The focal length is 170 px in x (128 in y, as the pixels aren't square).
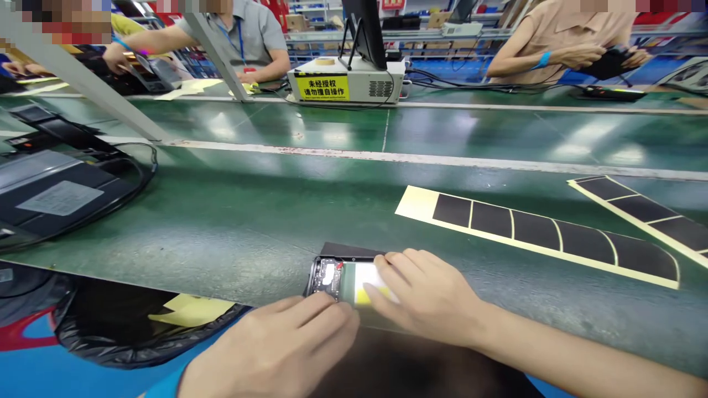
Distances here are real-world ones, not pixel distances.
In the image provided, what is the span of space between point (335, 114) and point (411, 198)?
0.717 metres

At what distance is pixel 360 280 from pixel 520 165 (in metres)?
0.505

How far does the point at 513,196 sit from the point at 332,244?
377mm

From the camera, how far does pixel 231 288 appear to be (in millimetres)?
243

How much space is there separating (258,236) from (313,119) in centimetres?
80.7

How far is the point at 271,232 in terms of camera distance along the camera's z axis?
30.2 centimetres

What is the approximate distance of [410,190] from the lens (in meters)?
0.360

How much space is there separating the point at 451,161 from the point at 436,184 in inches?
4.68

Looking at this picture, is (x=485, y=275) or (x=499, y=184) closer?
(x=485, y=275)

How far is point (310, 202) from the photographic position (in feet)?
1.122

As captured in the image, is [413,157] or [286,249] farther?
[413,157]

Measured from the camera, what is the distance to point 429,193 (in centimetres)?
35.4

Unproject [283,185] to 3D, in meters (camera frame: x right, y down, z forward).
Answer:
(-0.154, -0.042, 0.380)

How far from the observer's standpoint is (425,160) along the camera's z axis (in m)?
0.435

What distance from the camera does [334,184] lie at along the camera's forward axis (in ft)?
1.228

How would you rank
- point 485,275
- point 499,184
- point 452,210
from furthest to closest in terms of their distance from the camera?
point 499,184
point 452,210
point 485,275

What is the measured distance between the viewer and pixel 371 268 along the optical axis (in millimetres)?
211

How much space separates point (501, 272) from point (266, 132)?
1408mm

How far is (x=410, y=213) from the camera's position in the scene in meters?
0.320

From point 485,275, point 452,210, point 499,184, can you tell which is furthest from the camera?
point 499,184

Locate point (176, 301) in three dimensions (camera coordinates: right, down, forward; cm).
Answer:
(-59.0, 45.6, 57.5)

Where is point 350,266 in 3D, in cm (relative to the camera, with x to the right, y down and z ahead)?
(-0.3, 11.2, 21.7)

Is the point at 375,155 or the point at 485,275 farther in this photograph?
the point at 375,155
